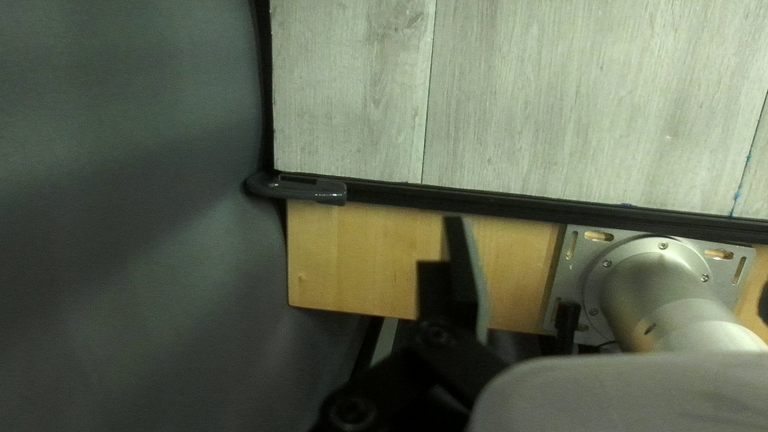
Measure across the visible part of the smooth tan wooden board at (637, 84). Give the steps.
Real size ≈ 30.3 cm
Endpoints: (432, 67), (764, 95)
Apparent size = √((764 - 432)² + (95 - 67)²) = 333 px
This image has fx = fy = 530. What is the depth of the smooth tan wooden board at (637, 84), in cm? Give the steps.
Distance from the camera = focal length · real size / apparent size = 530 · 30.3 / 333 = 48.2 cm
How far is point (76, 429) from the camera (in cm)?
30.9
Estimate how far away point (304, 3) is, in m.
0.50
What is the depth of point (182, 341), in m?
0.41
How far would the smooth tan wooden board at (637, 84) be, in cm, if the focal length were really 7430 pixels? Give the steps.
Distance from the camera = focal length · real size / apparent size = 7430 · 30.3 / 333 = 676.1 cm
